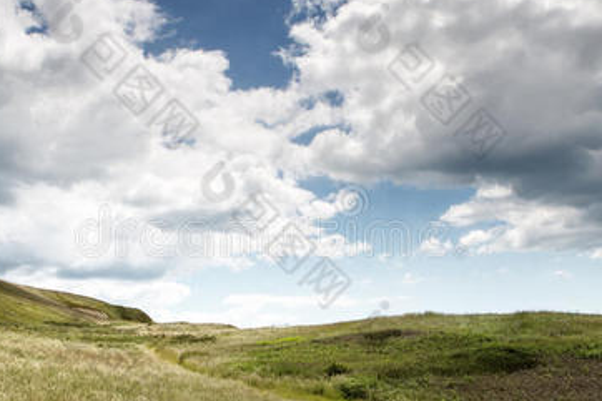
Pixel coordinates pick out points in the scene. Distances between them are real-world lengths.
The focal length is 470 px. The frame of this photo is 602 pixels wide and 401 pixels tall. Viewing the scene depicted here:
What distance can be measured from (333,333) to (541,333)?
31.7 metres

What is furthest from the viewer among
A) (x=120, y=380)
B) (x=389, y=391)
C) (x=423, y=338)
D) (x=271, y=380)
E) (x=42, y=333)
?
(x=42, y=333)

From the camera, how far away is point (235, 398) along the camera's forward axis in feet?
72.3

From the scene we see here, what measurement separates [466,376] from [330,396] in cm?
878

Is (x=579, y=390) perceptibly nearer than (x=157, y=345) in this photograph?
Yes

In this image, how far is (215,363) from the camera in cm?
4533

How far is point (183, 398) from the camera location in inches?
755

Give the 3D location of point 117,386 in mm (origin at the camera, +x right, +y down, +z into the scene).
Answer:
(-8096, 8238, 19636)

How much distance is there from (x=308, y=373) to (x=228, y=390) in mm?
11873

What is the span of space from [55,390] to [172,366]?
26741 mm

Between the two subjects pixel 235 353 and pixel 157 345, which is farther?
pixel 157 345

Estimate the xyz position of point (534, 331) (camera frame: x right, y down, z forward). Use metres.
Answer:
(22.75, 13.12, 46.94)

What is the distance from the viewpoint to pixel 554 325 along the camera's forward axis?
48743mm

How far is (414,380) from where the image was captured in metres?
29.9

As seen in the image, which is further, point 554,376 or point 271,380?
point 271,380

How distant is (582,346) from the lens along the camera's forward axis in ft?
115

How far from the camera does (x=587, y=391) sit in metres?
24.0

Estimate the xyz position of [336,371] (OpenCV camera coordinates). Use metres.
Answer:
(2.70, 13.60, 36.35)

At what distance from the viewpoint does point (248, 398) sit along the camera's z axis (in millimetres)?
23245

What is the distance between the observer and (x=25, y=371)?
1894 cm

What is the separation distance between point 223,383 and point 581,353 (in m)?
24.5

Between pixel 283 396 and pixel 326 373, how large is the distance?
785cm

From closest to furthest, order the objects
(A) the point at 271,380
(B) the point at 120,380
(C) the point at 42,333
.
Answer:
(B) the point at 120,380 → (A) the point at 271,380 → (C) the point at 42,333
